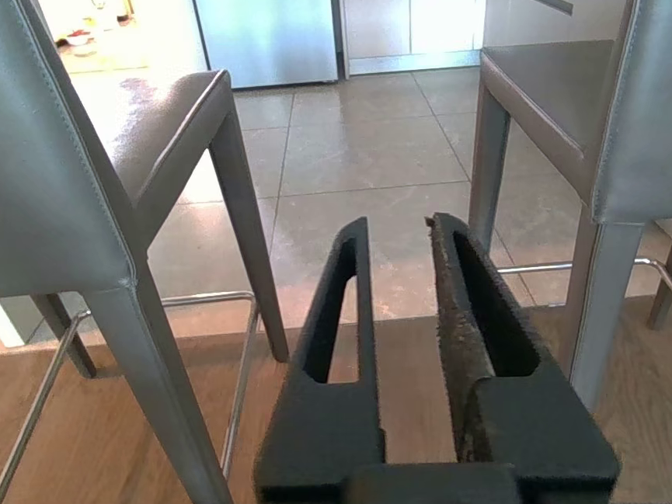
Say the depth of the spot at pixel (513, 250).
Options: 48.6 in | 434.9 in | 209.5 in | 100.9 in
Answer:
48.6 in
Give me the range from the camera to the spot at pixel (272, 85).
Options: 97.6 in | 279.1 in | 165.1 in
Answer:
97.6 in
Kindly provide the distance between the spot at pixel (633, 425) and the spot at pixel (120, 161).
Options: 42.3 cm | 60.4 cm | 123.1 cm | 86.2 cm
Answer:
86.2 cm
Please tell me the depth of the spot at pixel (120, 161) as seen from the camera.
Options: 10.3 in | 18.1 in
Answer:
18.1 in
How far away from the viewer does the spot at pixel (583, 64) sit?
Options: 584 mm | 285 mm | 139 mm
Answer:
584 mm
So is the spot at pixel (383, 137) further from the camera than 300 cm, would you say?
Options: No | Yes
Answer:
No
